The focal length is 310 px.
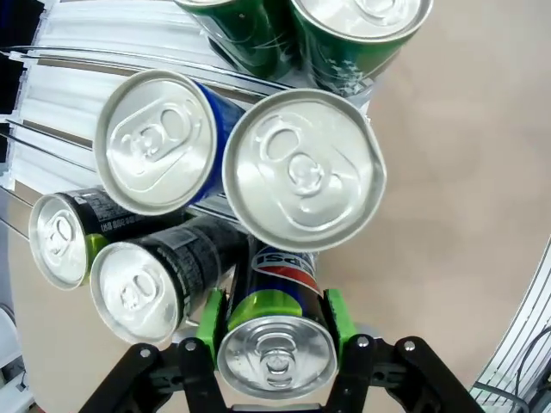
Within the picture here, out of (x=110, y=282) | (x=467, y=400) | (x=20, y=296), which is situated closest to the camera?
(x=467, y=400)

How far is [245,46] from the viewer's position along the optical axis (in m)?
0.135

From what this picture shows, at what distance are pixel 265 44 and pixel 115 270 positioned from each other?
13.0cm

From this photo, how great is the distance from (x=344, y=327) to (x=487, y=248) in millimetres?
195

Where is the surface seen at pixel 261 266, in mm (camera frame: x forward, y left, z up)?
(146, 7, -28)

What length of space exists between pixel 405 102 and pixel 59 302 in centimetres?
42.1

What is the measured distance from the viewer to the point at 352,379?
8.2 centimetres

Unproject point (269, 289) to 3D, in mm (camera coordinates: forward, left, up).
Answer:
(124, 3, -33)

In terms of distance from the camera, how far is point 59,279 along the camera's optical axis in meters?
0.140

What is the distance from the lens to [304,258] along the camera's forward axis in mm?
166

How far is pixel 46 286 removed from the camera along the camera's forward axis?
0.297 meters

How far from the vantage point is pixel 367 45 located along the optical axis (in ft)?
0.295

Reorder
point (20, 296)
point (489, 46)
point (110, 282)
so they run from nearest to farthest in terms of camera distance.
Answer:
point (110, 282), point (489, 46), point (20, 296)

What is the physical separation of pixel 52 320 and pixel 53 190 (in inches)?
7.01

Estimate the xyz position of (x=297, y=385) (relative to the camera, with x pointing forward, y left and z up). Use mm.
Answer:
(114, -9, -74)

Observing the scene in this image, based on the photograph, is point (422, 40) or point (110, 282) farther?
point (422, 40)

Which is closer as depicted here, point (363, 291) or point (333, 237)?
point (333, 237)

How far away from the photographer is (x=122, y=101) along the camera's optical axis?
10.3 cm

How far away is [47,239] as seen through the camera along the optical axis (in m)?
0.135

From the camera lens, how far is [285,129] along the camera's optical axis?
9.4cm

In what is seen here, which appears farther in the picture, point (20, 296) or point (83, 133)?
point (20, 296)

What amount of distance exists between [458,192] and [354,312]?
13.5 centimetres

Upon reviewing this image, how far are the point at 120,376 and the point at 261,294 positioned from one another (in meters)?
0.063
